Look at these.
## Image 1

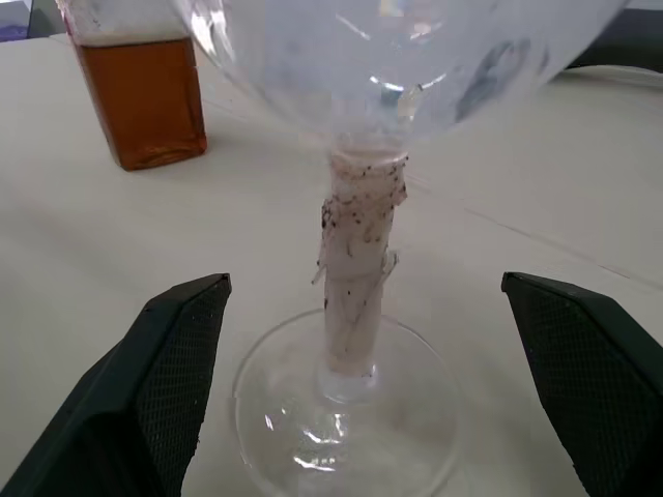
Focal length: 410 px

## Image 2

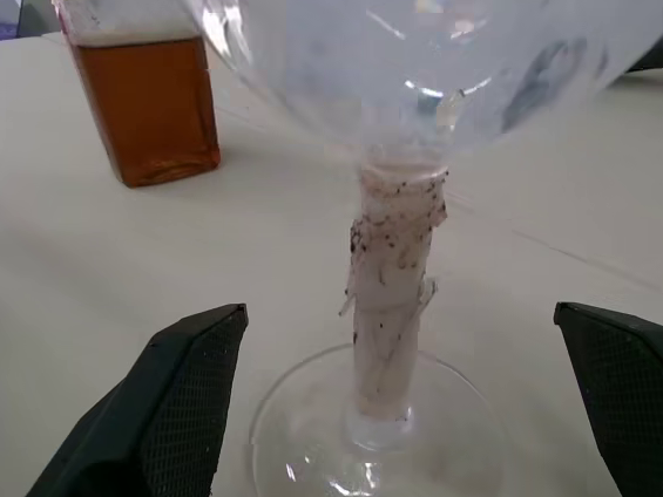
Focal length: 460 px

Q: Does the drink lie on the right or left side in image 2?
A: left
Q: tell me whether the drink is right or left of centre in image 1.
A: left
